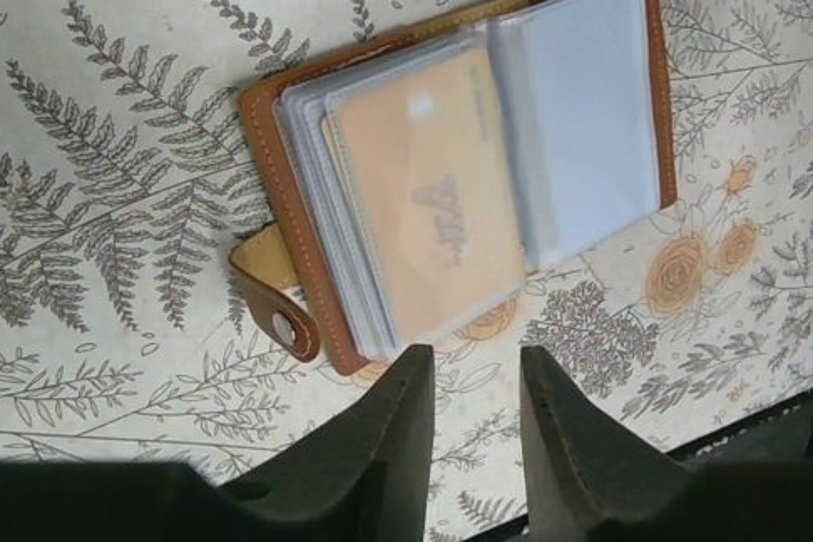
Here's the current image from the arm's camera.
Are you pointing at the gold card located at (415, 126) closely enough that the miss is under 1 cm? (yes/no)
no
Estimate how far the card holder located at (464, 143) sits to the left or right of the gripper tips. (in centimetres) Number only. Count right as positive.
-0.6
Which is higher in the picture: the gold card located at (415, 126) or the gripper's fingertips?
the gold card located at (415, 126)
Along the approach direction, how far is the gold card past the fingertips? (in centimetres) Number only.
8.6
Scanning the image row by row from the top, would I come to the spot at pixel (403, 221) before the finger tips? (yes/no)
yes
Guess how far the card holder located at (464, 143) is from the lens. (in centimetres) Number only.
22.7
